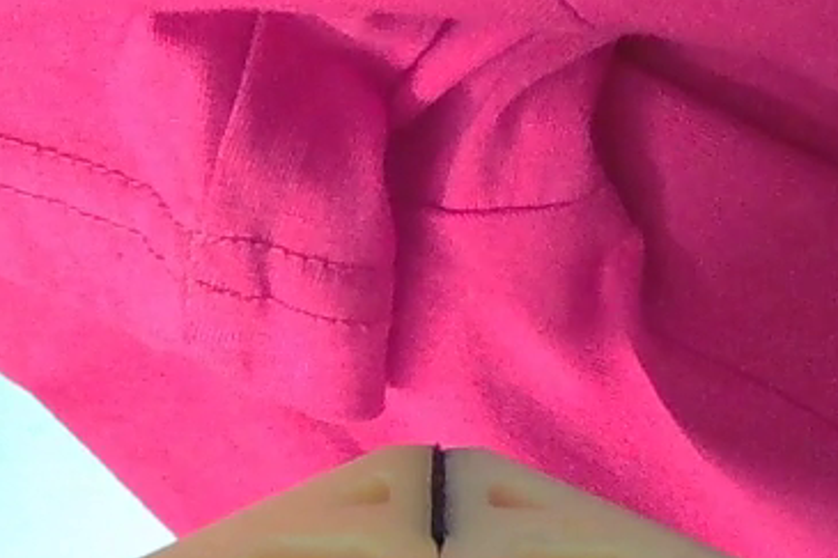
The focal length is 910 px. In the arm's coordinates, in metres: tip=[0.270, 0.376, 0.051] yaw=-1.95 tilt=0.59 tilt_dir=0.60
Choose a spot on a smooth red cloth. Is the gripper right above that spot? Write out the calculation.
Smooth red cloth: at (598, 53)
Spot straight below the gripper: (530, 416)
Error right in the image: about 0.009 m
Error up in the image: about 0.045 m
Image right, in the arm's axes = (cos(yaw), sin(yaw)) = (cos(-1.95), sin(-1.95)) = (-0.370, -0.929)
Image up, in the arm's axes = (-sin(yaw), cos(yaw)) = (0.929, -0.370)
Move = error right * image right + error up * image up = 0.009 * (-0.370, -0.929) + 0.045 * (0.929, -0.370) = (0.038, -0.025) m
Goal = tip + move = (0.270, 0.376) + (0.038, -0.025) = (0.308, 0.351) m
Length of the move = sqrt(0.038^2 + (-0.025)^2) = 0.045 m
Lined up (within 0.02 m)? 0.045 >= 0.02, so no
